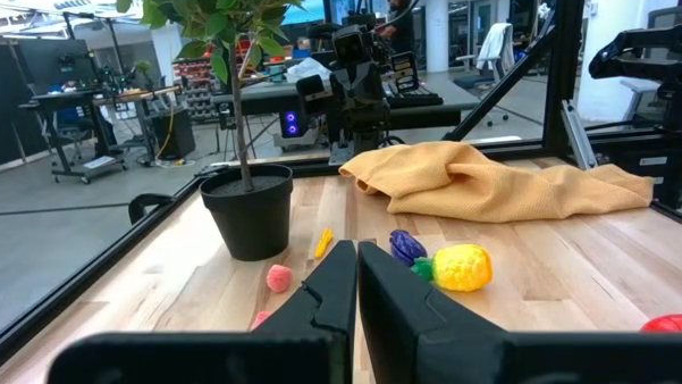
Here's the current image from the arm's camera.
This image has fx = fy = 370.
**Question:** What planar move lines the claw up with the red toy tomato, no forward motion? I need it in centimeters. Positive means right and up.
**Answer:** [+27.1, -14.8]

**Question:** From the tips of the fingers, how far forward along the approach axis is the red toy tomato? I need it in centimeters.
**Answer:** 14.9

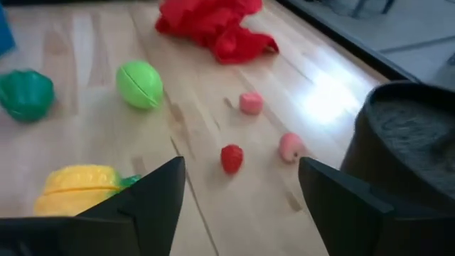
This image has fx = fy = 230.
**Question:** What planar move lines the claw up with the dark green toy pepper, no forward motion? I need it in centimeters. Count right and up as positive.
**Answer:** [-21.5, +1.2]

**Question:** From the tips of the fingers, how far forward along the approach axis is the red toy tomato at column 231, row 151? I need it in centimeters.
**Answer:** 10.4

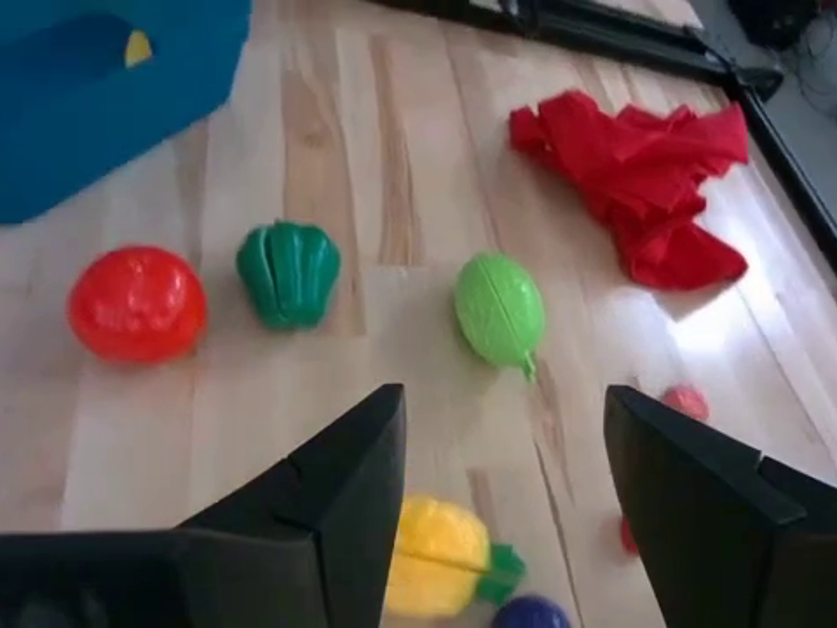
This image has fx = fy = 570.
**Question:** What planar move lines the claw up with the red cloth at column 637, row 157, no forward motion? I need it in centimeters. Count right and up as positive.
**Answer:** [+10.6, +1.7]

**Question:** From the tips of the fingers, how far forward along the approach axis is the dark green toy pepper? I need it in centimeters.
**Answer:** 17.5

